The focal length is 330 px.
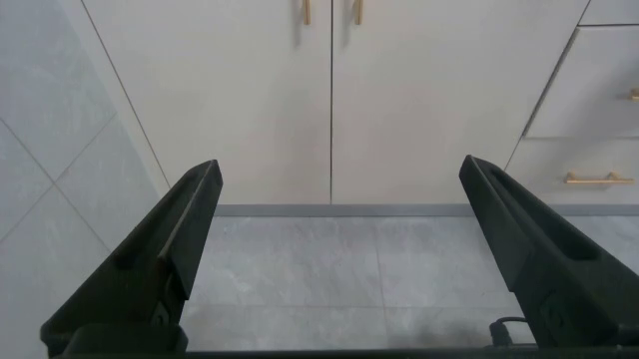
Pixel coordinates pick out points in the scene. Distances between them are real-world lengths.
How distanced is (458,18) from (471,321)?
63.2cm

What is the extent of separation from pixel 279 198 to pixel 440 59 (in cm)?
48.5

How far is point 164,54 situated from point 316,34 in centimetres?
26.6

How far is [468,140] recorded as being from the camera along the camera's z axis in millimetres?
689

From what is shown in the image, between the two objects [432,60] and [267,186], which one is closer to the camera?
[432,60]

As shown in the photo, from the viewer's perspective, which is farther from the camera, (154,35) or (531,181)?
(531,181)

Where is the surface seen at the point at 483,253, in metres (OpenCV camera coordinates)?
(0.446, 0.190, 0.859)

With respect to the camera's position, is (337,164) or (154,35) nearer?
(154,35)

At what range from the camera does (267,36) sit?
1.772ft

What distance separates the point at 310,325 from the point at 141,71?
62.2 centimetres

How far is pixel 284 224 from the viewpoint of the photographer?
94.7 centimetres

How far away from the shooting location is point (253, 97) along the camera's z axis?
0.622 metres

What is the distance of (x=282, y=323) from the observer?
73.5 cm

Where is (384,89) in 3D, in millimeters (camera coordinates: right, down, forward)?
(128, -174, 607)

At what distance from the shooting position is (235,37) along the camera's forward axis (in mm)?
542

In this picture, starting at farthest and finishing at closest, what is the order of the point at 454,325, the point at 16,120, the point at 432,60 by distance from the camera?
the point at 454,325 → the point at 432,60 → the point at 16,120

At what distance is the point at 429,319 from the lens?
73.7cm

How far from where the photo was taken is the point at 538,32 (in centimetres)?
52.9

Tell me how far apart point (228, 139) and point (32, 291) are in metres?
0.404

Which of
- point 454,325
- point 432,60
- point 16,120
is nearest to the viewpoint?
point 16,120

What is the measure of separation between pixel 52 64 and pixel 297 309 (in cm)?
65.3

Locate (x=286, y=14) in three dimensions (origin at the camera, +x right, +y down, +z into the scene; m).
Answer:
(-0.047, -0.267, 0.516)

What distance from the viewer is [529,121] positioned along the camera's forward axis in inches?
25.88
